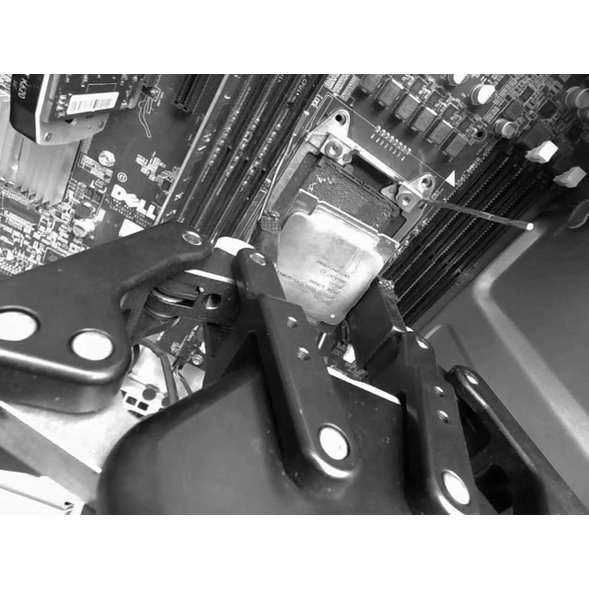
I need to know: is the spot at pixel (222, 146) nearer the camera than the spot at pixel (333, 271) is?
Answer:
no
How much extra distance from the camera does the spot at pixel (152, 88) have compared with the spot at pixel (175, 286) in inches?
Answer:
The spot at pixel (152, 88) is 3.1 in farther back.
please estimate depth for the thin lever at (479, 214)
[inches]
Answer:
5.8 in or so.
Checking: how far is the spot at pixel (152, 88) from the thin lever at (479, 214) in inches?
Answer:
Roughly 6.3 in in a straight line.
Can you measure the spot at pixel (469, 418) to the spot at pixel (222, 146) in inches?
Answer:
approx 6.3 in
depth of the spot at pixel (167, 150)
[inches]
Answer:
It's about 7.5 in away.
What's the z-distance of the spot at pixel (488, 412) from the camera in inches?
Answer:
Approximately 4.0 in.
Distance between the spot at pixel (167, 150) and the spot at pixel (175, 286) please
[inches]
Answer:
Just about 4.8 in.
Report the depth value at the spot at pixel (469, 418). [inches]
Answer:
It's about 4.1 in away.
